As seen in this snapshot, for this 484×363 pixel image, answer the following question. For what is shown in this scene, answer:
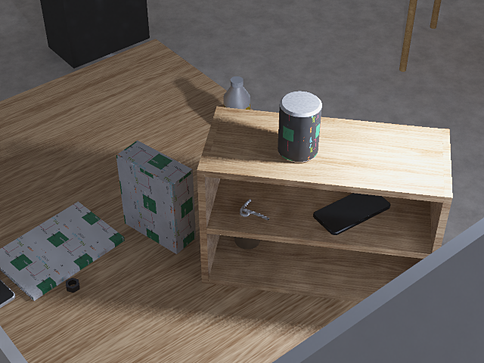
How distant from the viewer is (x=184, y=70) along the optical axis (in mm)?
2237

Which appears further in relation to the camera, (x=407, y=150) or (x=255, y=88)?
(x=255, y=88)

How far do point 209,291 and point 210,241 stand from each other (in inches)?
4.07

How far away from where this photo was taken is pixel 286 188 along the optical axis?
164.4 cm

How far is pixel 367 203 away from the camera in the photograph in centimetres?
159.9

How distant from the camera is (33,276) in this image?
166.2cm

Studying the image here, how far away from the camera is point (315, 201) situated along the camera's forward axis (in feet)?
5.30

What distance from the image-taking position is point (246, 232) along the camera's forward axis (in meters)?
1.55

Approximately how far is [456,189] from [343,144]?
4.563 feet

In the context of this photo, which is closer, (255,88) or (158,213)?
(158,213)

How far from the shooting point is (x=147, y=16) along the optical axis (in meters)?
3.44

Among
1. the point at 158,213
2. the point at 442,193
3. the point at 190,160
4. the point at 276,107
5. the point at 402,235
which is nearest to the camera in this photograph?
the point at 442,193

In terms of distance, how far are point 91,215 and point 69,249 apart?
10.9 cm

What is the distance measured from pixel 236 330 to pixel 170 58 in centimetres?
96.4

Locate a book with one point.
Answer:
(57, 249)

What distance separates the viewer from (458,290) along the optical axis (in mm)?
1132

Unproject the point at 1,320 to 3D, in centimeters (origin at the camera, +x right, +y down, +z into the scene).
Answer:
(-46.6, 26.9, 159.2)

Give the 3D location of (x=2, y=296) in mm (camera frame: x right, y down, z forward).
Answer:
(-474, 227, 1627)
